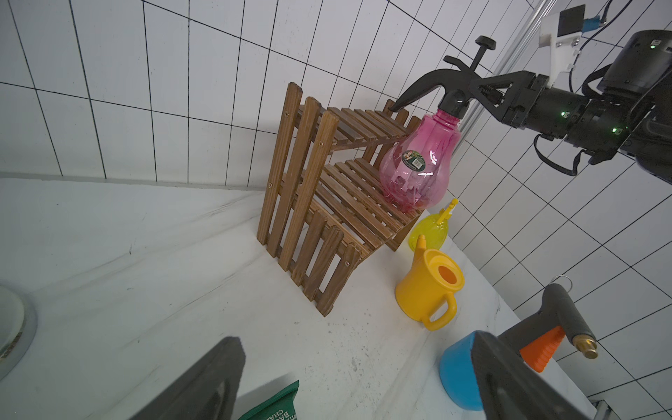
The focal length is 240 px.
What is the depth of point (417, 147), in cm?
41.8
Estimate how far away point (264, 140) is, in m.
0.54
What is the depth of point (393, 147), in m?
0.46
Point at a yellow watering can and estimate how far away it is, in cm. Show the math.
Location: (435, 277)
Edge pixels: (417, 320), (446, 255)
Apparent size = sqrt((446 - 417)^2 + (320 - 255)^2) = 71 px
Actual size ≈ 13.8 cm
Distance = focal length * actual size / apparent size = 240 * 13.8 / 71 = 46.6 cm
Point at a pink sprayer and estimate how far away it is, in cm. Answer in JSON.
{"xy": [416, 162], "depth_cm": 41.8}
